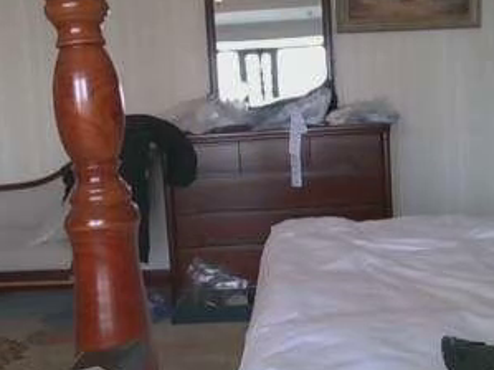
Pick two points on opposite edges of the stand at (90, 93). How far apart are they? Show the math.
Real span ≈ 7.3 cm
Edges: (54, 97), (119, 90)
Span in the image = √((119 - 54)² + (97 - 90)²) = 65 px
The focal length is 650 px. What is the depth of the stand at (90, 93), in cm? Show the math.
Distance = focal length × real span / span in the image = 650 × 7.3 / 65 = 73.0 cm
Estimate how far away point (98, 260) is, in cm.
75.6
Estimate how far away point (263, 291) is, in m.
1.246
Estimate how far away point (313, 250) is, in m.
1.490
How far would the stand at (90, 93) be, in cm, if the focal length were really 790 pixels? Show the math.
Distance = focal length × real span / span in the image = 790 × 7.3 / 65 = 88.7 cm
